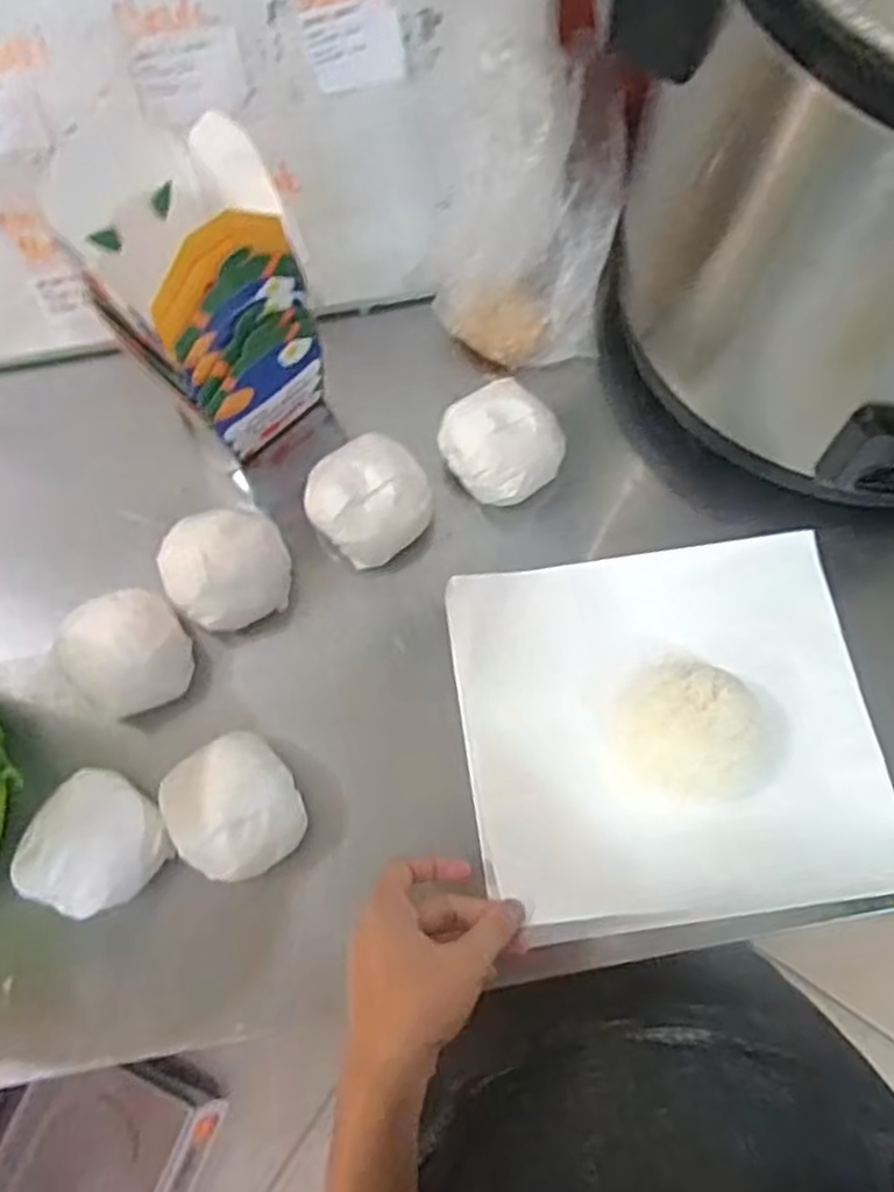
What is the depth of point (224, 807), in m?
0.495
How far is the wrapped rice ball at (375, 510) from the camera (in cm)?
60.9
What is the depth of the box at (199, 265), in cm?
55.3
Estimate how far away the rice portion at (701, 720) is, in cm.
54.4
